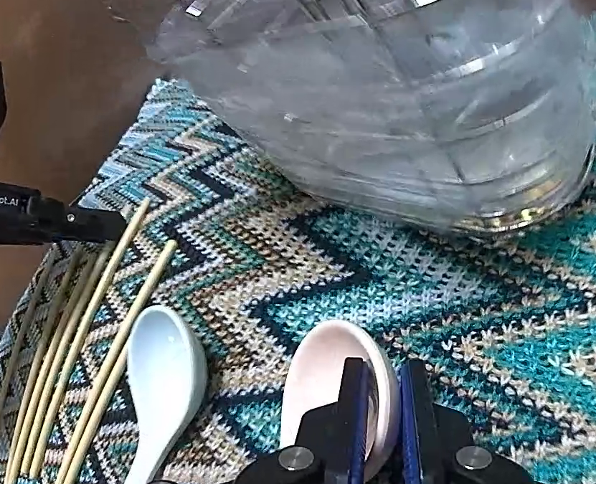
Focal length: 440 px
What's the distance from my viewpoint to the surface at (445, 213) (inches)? 5.4 inches
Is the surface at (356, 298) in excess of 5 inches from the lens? Yes
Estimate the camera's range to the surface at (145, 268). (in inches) 9.6 inches
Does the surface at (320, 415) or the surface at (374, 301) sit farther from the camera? The surface at (374, 301)
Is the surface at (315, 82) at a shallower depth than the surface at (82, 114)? Yes
